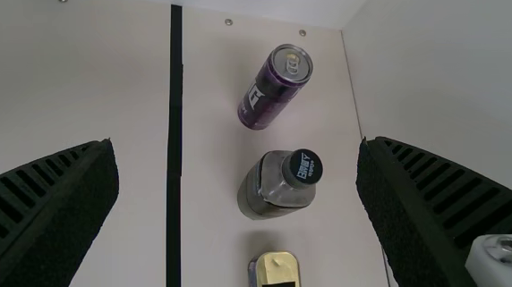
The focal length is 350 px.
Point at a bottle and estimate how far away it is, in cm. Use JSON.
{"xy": [278, 186], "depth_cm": 37.8}
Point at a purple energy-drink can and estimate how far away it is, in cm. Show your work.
Position in the image: (285, 72)
Endpoints: (257, 73), (289, 101)
Apparent size = √((289 − 257)² + (101 − 73)²) = 43 px
Physical size ≈ 5.3 cm
Distance = focal length × physical size / apparent size = 350 × 5.3 / 43 = 43.1 cm
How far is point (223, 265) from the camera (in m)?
0.455
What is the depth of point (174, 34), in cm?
56.5
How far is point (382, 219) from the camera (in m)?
0.089
